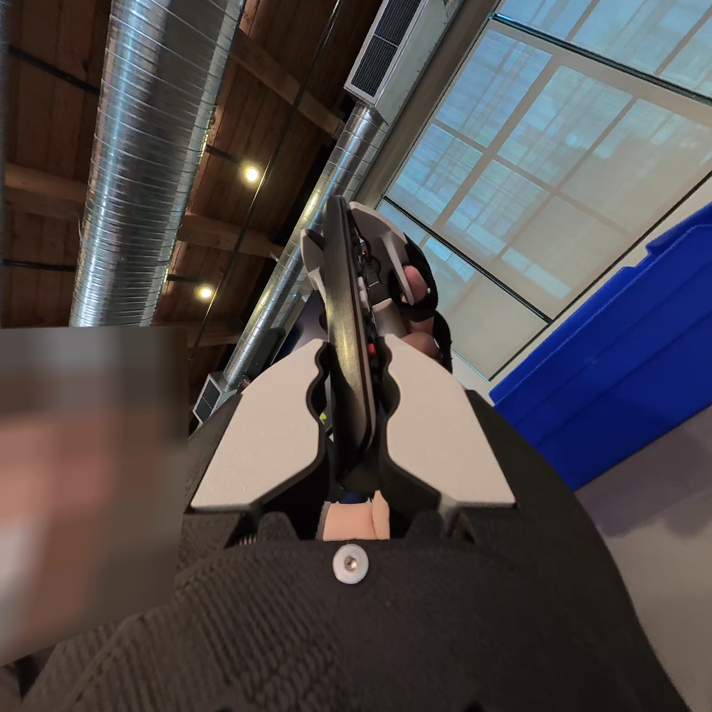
(1) Need to know if the blue bin at (x=616, y=366) is further from the camera than pixel (x=568, y=34). Reply YES or NO.
Solution: NO
(2) what depth is pixel (x=325, y=98) at
Answer in mm.
Solution: 2620
(3) Give the depth of pixel (x=335, y=234) relative to the camera. Answer in mm.
Solution: 155
